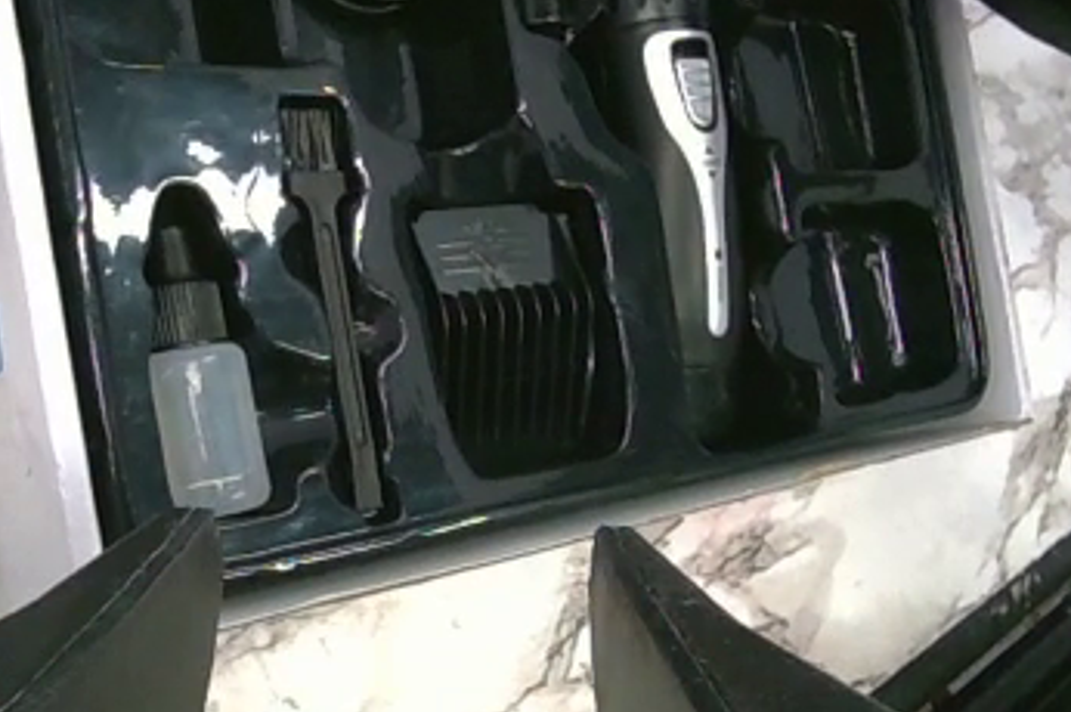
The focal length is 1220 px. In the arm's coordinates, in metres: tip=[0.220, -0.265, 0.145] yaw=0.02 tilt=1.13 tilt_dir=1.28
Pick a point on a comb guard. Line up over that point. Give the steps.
Comb guard: at (515, 317)
Spot straight below the gripper: (87, 579)
Gap right in the image ~ 0.074 m
Gap up in the image ~ 0.055 m
Image right, in the arm's axes = (cos(yaw), sin(yaw)) = (cos(0.02), sin(0.02)) = (1.000, 0.020)
Image up, in the arm's axes = (-sin(yaw), cos(yaw)) = (-0.020, 1.000)
Move = gap right * image right + gap up * image up = 0.074 * (1.000, 0.020) + 0.055 * (-0.020, 1.000) = (0.073, 0.056) m
New position = tip + move = (0.220, -0.265) + (0.073, 0.056) = (0.293, -0.209) m
Length of the move = sqrt(0.073**2 + 0.056**2) = 0.092 m
Lined up before moving (within 0.02 m)? 0.092 >= 0.02, so no
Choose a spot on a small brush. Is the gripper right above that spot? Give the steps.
Small brush: at (329, 283)
Spot straight below the gripper: (87, 579)
Gap right in the image ~ 0.029 m
Gap up in the image ~ 0.055 m
Image right, in the arm's axes = (cos(yaw), sin(yaw)) = (cos(0.02), sin(0.02)) = (1.000, 0.020)
Image up, in the arm's axes = (-sin(yaw), cos(yaw)) = (-0.020, 1.000)
Move = gap right * image right + gap up * image up = 0.029 * (1.000, 0.020) + 0.055 * (-0.020, 1.000) = (0.028, 0.056) m
New position = tip + move = (0.220, -0.265) + (0.028, 0.056) = (0.248, -0.209) m
Length of the move = sqrt(0.028**2 + 0.056**2) = 0.063 m
Lined up (within 0.02 m)? 0.063 >= 0.02, so no
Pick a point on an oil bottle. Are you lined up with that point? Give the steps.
Oil bottle: at (199, 391)
Spot straight below the gripper: (87, 579)
Gap right in the image ~ 0.001 m
Gap up in the image ~ 0.031 m
Image right, in the arm's axes = (cos(yaw), sin(yaw)) = (cos(0.02), sin(0.02)) = (1.000, 0.020)
Image up, in the arm's axes = (-sin(yaw), cos(yaw)) = (-0.020, 1.000)
Move = gap right * image right + gap up * image up = 0.001 * (1.000, 0.020) + 0.031 * (-0.020, 1.000) = (0.000, 0.031) m
New position = tip + move = (0.220, -0.265) + (0.000, 0.031) = (0.220, -0.234) m
Length of the move = sqrt(0.000**2 + 0.031**2) = 0.031 m
Lined up (within 0.02 m)? 0.031 >= 0.02, so no
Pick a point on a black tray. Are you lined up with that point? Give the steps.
Black tray: at (66, 178)
Spot straight below the gripper: (87, 579)
Gap right in the image ~ -0.025 m
Gap up in the image ~ 0.065 m
Image right, in the arm's axes = (cos(yaw), sin(yaw)) = (cos(0.02), sin(0.02)) = (1.000, 0.020)
Image up, in the arm's axes = (-sin(yaw), cos(yaw)) = (-0.020, 1.000)
Move = gap right * image right + gap up * image up = -0.025 * (1.000, 0.020) + 0.065 * (-0.020, 1.000) = (-0.026, 0.065) m
New position = tip + move = (0.220, -0.265) + (-0.026, 0.065) = (0.194, -0.200) m
Length of the move = sqrt((-0.026)**2 + 0.065**2) = 0.070 m
Lined up (within 0.02 m)? 0.070 >= 0.02, so no
